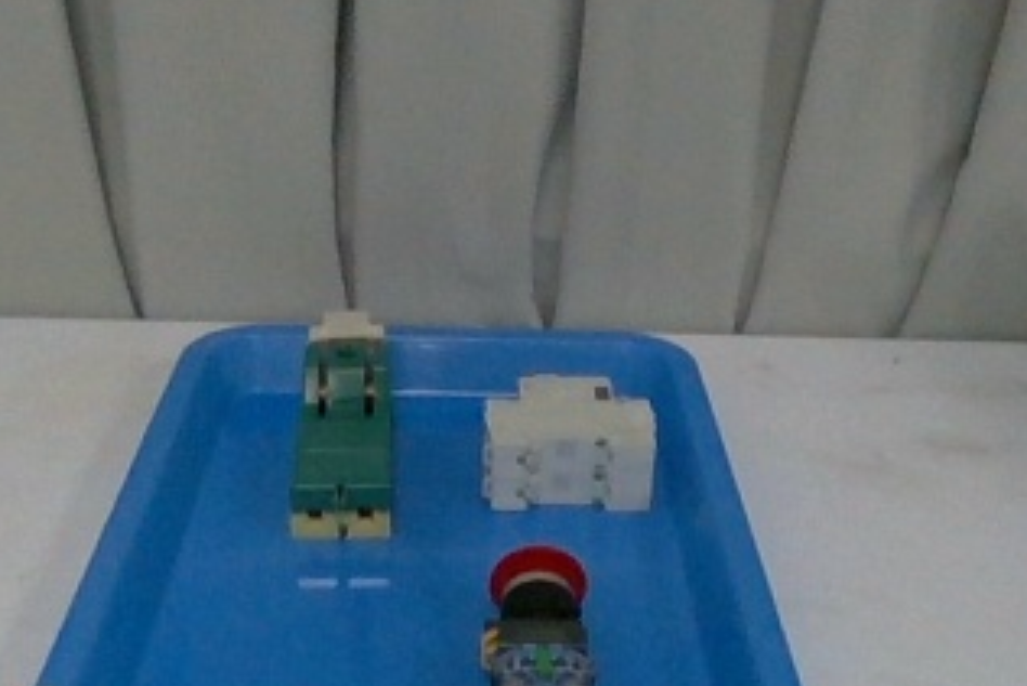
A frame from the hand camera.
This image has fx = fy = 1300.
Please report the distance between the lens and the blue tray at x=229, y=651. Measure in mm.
About 509 millimetres from the camera.
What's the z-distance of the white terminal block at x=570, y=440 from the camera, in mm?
It's 581 millimetres away.
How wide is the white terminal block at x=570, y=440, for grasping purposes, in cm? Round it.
About 8 centimetres.
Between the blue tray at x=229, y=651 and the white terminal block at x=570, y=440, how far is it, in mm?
It comes to 177 millimetres.
